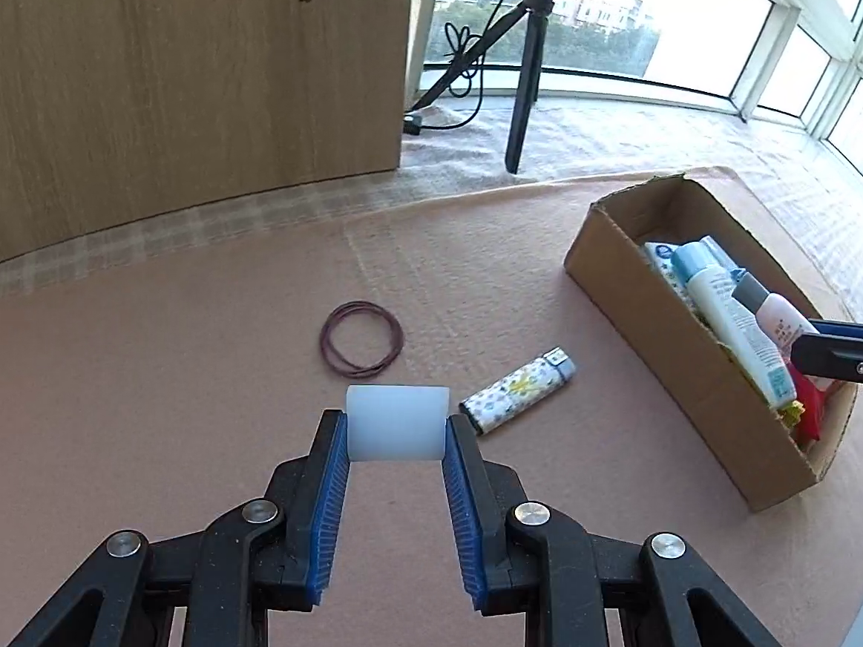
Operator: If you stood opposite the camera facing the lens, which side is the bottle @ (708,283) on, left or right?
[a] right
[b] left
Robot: [b] left
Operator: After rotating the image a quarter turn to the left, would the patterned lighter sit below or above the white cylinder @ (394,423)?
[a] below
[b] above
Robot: [b] above
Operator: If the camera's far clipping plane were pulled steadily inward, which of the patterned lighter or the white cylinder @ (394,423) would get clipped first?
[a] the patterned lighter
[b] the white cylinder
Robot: [a] the patterned lighter
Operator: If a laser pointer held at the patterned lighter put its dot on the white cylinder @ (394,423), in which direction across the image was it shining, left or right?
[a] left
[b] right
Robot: [a] left
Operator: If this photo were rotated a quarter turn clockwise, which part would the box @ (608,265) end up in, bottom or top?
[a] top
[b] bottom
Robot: [b] bottom
